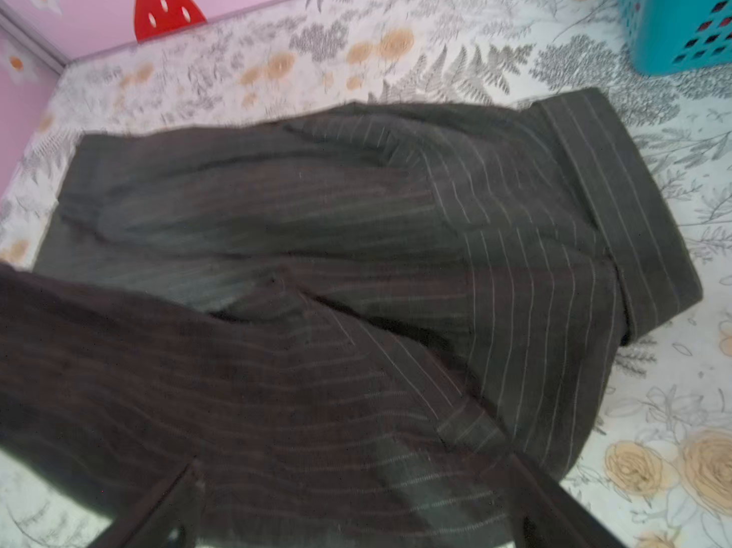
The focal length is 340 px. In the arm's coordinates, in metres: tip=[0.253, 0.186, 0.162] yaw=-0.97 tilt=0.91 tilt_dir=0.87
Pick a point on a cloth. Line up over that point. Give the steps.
Cloth: pixel (382, 279)
Where the gripper would land: (417, 453)
Error right in the image ≈ -0.019 m
Error up in the image ≈ 0.110 m
Image right, in the arm's axes = (cos(yaw), sin(yaw)) = (cos(-0.97), sin(-0.97)) = (0.565, -0.825)
Image up, in the arm's axes = (-sin(yaw), cos(yaw)) = (0.825, 0.565)
Move = error right × image right + error up × image up = -0.019 × (0.565, -0.825) + 0.110 × (0.825, 0.565) = (0.080, 0.078) m
Goal = tip + move = (0.253, 0.186) + (0.080, 0.078) = (0.333, 0.264) m
Distance to move = √(0.080² + 0.078²) = 0.112 m
Lined up before the move (within 0.02 m)? 0.112 ≥ 0.02, so no
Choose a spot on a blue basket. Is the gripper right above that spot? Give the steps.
Blue basket: pixel (689, 29)
Where the gripper would land: (417, 453)
Error right in the image ≈ 0.196 m
Error up in the image ≈ 0.233 m
Image right, in the arm's axes = (cos(yaw), sin(yaw)) = (cos(-0.97), sin(-0.97)) = (0.565, -0.825)
Image up, in the arm's axes = (-sin(yaw), cos(yaw)) = (0.825, 0.565)
Move = error right × image right + error up × image up = 0.196 × (0.565, -0.825) + 0.233 × (0.825, 0.565) = (0.303, -0.030) m
Goal = tip + move = (0.253, 0.186) + (0.303, -0.030) = (0.556, 0.156) m
Distance to move = √(0.303² + (-0.030)²) = 0.304 m
Lined up (within 0.02 m)? 0.304 ≥ 0.02, so no
